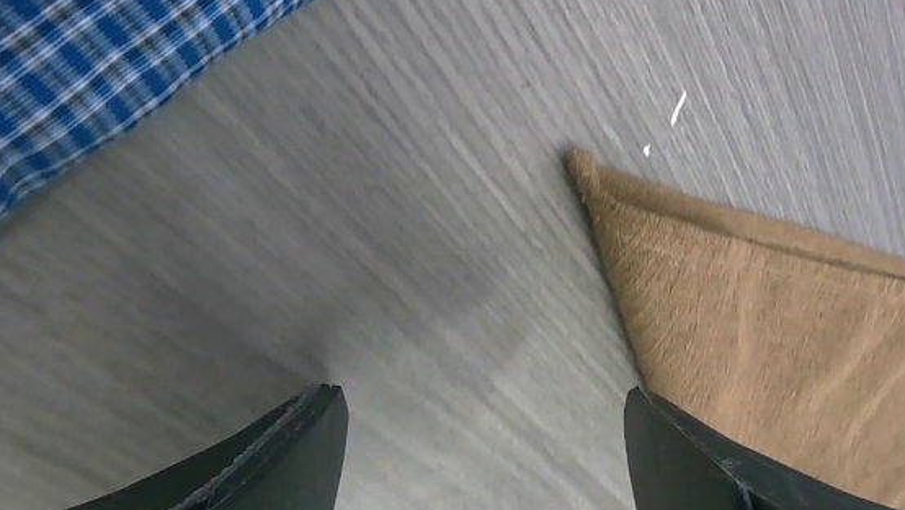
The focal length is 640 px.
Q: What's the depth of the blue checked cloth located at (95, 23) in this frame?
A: 10 centimeters
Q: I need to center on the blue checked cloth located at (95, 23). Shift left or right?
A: Left
